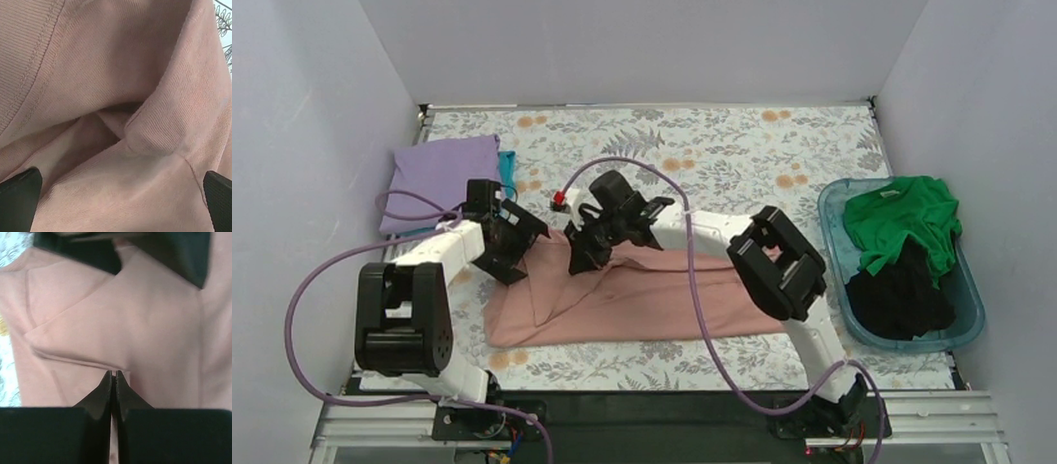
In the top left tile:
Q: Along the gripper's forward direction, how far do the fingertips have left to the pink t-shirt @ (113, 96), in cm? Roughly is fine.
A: 2
